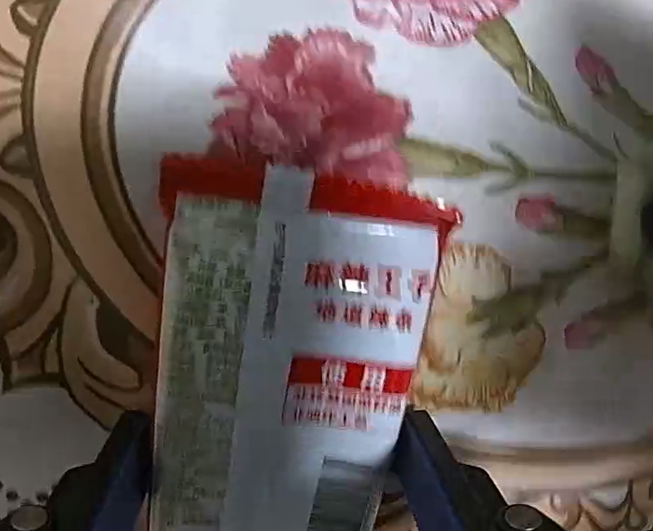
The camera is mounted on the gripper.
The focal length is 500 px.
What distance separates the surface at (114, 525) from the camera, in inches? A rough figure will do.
approximately 3 in
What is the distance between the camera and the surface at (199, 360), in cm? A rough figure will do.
approximately 10 cm
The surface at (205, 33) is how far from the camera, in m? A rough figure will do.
approximately 0.11 m
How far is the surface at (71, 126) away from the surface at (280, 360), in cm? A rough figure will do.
approximately 8 cm
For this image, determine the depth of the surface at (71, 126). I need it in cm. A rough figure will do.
approximately 11 cm
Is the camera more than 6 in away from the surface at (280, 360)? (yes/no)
no
